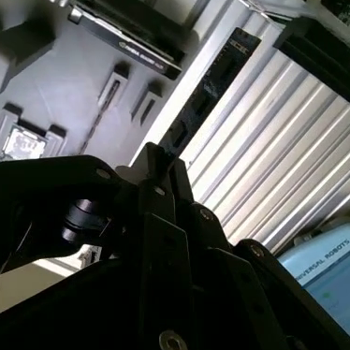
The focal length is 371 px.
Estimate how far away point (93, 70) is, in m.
0.341
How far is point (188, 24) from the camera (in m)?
0.328
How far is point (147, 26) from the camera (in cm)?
32.2
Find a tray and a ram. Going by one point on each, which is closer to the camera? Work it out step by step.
Tray: at (60, 81), depth: about 34.6 cm
Ram: at (213, 91), depth: about 13.6 cm
Compare the depths: 13.6 < 34.6
Answer: ram
